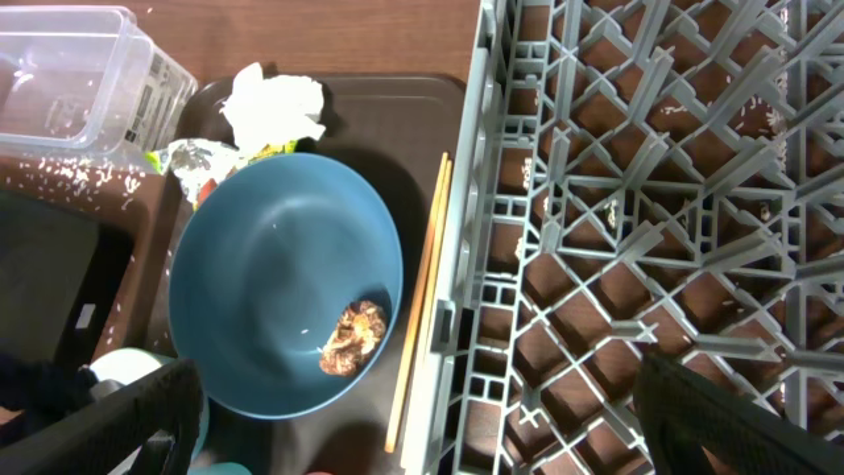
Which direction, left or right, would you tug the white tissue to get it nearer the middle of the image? right
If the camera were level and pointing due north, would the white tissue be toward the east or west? west
